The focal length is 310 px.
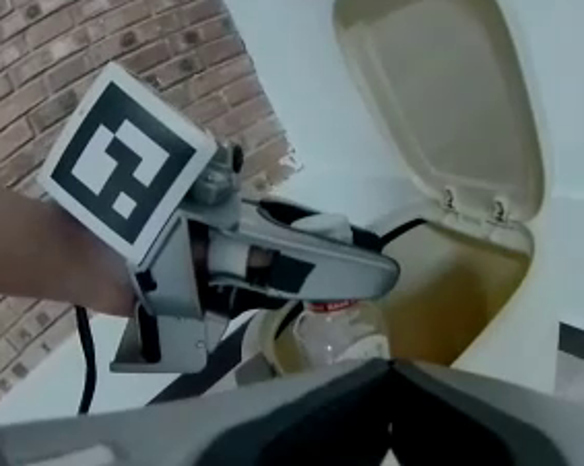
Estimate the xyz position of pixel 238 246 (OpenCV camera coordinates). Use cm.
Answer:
(-2.6, 0.7, 15.8)

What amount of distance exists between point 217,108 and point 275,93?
15.7cm

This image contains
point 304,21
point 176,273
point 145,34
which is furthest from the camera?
point 145,34

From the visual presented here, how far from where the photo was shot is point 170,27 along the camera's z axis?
709mm

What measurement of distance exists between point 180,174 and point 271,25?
678 millimetres

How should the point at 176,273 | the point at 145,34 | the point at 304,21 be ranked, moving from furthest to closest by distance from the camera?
the point at 145,34, the point at 304,21, the point at 176,273

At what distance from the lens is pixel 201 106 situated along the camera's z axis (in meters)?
0.794

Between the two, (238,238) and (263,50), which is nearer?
(238,238)

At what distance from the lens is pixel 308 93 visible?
685 mm

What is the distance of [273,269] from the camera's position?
0.159 meters

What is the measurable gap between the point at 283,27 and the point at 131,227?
0.644 m

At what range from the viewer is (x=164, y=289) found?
0.154 metres

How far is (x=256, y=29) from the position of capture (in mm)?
700

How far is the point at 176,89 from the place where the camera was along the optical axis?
0.758 m

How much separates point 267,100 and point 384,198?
458 mm

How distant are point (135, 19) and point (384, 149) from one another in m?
0.685

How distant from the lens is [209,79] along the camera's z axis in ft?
2.566

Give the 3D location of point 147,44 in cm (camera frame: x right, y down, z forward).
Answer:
(-37.9, -44.3, 70.1)

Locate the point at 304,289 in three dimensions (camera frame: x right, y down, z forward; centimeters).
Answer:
(0.6, 3.0, 16.6)

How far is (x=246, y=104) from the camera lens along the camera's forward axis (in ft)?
2.748

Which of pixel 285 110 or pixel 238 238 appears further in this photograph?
pixel 285 110

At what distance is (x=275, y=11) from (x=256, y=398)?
2.375 ft

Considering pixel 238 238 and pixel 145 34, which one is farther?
pixel 145 34
